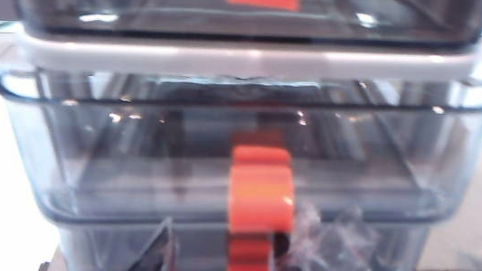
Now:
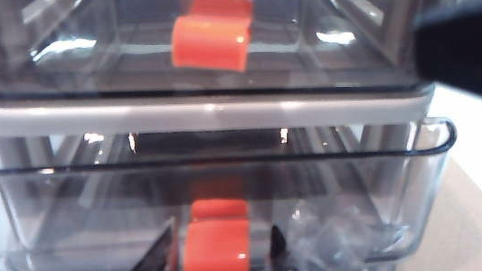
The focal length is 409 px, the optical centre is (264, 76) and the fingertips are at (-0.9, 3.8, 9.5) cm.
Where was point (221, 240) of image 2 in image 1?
[265, 184]
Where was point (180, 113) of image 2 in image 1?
[224, 56]
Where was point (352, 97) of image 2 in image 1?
[395, 51]
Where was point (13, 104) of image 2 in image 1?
[63, 38]
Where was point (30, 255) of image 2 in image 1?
[74, 192]
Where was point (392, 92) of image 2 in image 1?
[436, 49]
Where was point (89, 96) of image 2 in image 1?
[138, 34]
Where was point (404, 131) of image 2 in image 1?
[446, 91]
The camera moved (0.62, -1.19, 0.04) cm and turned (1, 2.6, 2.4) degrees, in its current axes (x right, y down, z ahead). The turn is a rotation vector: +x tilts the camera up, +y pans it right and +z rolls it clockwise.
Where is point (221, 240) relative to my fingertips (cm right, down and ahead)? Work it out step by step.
Match in image 1: (265, 184)
Lens distortion: small
With the camera's turn undone = (265, 184) rotated by (-1, -2.6, -2.4) degrees = (251, 192)
Disparity in y = 192 - 240 = -48 px
Pixels from centre = 192 - 76 = 116 px
Depth = (focal length * move down - pixels from centre * move ahead) / disparity = (409 * (-1.19) - 116 * 0.04) / (-48) = (-486.71 - 4.64) / (-48) = -491.35 / (-48) = 10.2 cm
Right of the camera = (x - centre x) * depth / focal length = (221 - 264) * 10.2 / 409 = -1.1 cm
Down from the camera = (y - centre y) * depth / focal length = (240 - 76) * 10.2 / 409 = 4.1 cm
From the fingertips = (right, down, depth) - fingertips = (-1.1, 4.1, 10.2) - (-0.9, 3.8, 9.5) = (-0.2, 0.3, 0.7) cm
Between the fingers? yes
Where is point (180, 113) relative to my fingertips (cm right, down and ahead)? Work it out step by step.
Match in image 1: (224, 56)
Lens distortion: small
With the camera's turn undone = (224, 56) rotated by (-1, -2.6, -2.4) degrees = (205, 65)
Disparity in y = 65 - 113 = -48 px
Pixels from centre = 65 - 76 = -11 px
Depth = (focal length * move down - pixels from centre * move ahead) / disparity = (409 * (-1.19) - (-11) * 0.04) / (-48) = (-486.71 - (-0.44)) / (-48) = -486.27 / (-48) = 10.1 cm
Right of the camera = (x - centre x) * depth / focal length = (180 - 264) * 10.1 / 409 = -2.1 cm
Down from the camera = (y - centre y) * depth / focal length = (113 - 76) * 10.1 / 409 = 0.9 cm
From the fingertips = (right, down, depth) - fingertips = (-2.1, 0.9, 10.1) - (-0.9, 3.8, 9.5) = (-1.2, -2.9, 0.6) cm
Between the fingers? no
